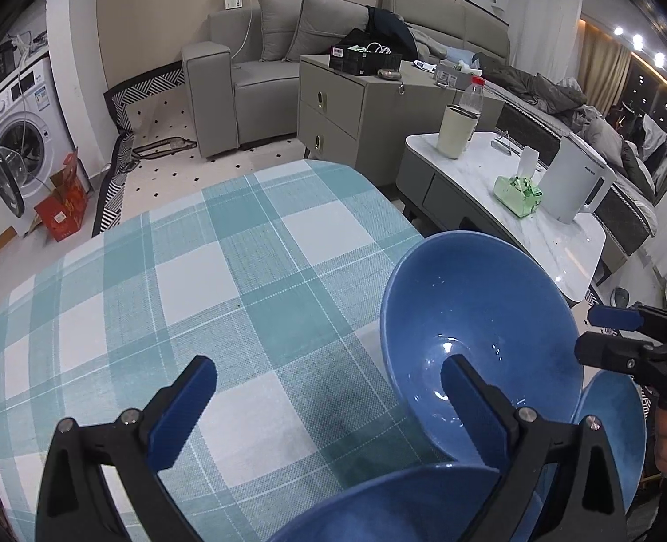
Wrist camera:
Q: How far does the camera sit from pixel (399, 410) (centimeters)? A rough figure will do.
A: ~19 cm
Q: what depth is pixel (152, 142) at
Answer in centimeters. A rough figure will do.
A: ~124 cm
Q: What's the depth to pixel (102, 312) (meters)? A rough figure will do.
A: ~0.21 m
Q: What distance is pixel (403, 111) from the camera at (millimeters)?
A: ~655 mm
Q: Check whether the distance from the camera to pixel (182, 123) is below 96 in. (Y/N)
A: Y
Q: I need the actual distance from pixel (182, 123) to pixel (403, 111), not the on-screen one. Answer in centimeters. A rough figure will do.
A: ~146 cm
